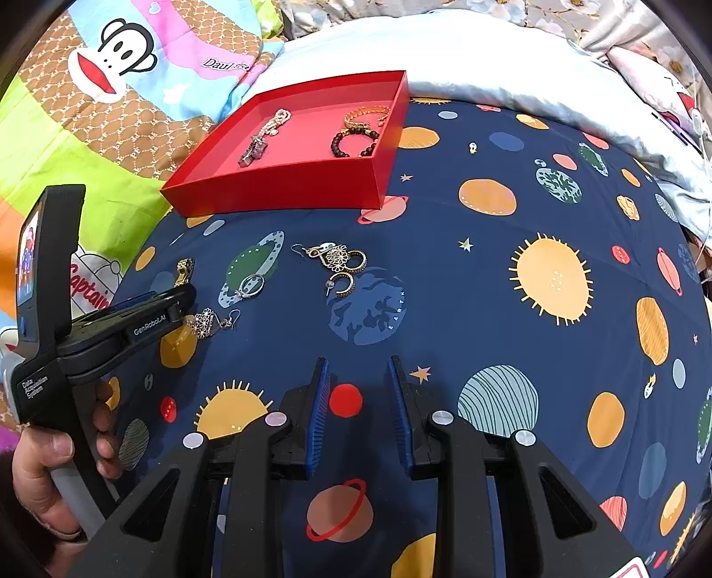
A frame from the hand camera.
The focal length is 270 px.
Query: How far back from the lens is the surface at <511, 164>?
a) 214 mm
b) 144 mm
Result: a
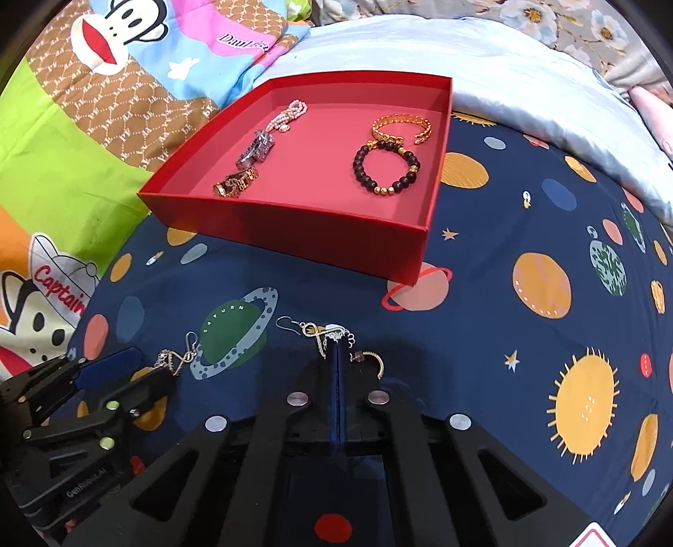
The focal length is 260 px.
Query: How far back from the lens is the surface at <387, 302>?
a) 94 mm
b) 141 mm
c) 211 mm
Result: b
